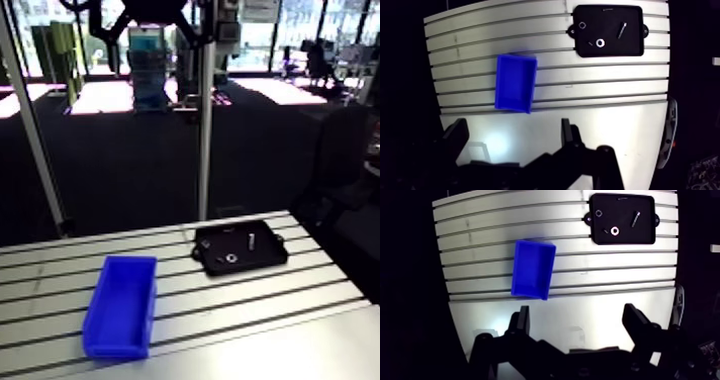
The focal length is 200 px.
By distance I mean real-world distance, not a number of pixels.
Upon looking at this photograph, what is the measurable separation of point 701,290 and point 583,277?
1824 millimetres

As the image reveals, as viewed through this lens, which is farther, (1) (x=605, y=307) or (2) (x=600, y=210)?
(1) (x=605, y=307)

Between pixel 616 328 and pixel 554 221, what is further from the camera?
pixel 616 328

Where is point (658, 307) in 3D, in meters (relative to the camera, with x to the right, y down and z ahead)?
(0.409, 0.074, 0.592)

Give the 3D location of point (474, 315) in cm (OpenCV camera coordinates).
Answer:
(-23.4, 9.6, 63.2)

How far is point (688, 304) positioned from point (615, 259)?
169.3 cm

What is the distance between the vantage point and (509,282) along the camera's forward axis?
1.959 ft

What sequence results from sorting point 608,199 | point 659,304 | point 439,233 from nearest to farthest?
point 608,199 < point 439,233 < point 659,304

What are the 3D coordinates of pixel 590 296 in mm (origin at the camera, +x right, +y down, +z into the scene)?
(149, 31, 592)

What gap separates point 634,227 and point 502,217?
0.39 metres

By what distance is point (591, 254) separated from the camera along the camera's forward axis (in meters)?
0.56

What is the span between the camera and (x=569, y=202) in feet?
1.68

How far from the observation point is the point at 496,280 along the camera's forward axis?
597 millimetres

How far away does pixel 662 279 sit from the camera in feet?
1.87

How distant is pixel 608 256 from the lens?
1.820ft

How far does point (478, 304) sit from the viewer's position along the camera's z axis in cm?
61.8

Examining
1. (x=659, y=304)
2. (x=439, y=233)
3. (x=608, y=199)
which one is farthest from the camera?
(x=659, y=304)

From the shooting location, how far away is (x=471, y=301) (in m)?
0.62

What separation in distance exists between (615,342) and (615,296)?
184mm

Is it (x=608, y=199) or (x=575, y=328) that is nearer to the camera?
(x=608, y=199)

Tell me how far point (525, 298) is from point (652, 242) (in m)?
0.43

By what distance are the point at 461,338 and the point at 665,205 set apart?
0.85 metres

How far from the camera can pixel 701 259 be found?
1.43 m
